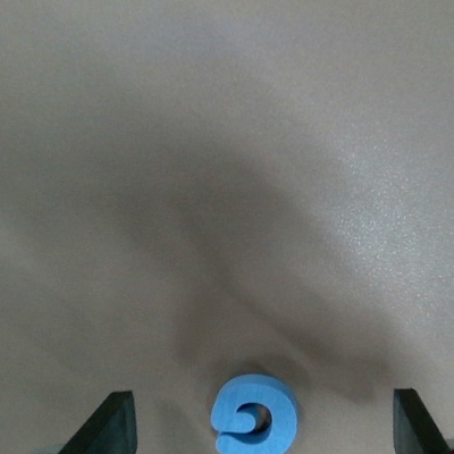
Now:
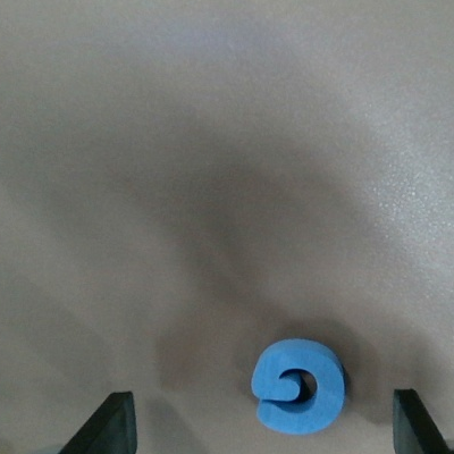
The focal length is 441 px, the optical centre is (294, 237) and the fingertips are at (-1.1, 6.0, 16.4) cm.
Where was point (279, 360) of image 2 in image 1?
[237, 395]
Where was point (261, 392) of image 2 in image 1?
[220, 424]
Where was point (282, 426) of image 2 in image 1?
out of view
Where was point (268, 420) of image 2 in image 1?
[226, 451]
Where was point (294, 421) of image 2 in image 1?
[250, 451]
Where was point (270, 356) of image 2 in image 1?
[228, 392]
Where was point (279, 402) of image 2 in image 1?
[236, 434]
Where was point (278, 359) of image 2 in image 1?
[236, 393]
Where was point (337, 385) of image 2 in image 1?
[290, 416]
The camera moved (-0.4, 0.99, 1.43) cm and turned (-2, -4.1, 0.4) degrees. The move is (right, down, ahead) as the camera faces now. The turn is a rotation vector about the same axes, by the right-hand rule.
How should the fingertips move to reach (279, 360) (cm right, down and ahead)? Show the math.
In image 1: (237, 395)
Lens distortion: small
Without the rotation = (237, 395) rotated by (2, 4.1, -0.4) degrees = (270, 377)
Parallax in y = 377 - 360 = 17 px
Pixels from centre = 377 - 237 = 140 px
Depth = (focal length * move down - pixels from centre * move ahead) / parallax = (441 * 0.99 - 140 * 1.43) / 17 = (436.59 - 200.2) / 17 = 236.39 / 17 = 13.9 cm
Right of the camera = (x - centre x) * depth / focal length = (279 - 294) * 13.9 / 441 = -0.5 cm
Down from the camera = (y - centre y) * depth / focal length = (360 - 237) * 13.9 / 441 = 3.9 cm
From the fingertips = (right, down, depth) - fingertips = (-0.5, 3.9, 13.9) - (-1.1, 6.0, 16.4) = (0.6, -2.1, -2.5) cm
Between the fingers? no
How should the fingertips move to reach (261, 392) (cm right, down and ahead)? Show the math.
In image 1: (220, 424)
Lens distortion: small
Without the rotation = (220, 424) rotated by (2, 4.1, -0.4) degrees = (254, 405)
Parallax in y = 405 - 392 = 13 px
Pixels from centre = 405 - 237 = 168 px
Depth = (focal length * move down - pixels from centre * move ahead) / parallax = (441 * 0.99 - 168 * 1.43) / 13 = (436.59 - 240.24) / 13 = 196.35 / 13 = 15.1 cm
Right of the camera = (x - centre x) * depth / focal length = (261 - 294) * 15.1 / 441 = -1.1 cm
Down from the camera = (y - centre y) * depth / focal length = (392 - 237) * 15.1 / 441 = 5.3 cm
From the fingertips = (right, down, depth) - fingertips = (-1.1, 5.3, 15.1) - (-1.1, 6.0, 16.4) = (0.0, -0.7, -1.3) cm
Between the fingers? yes
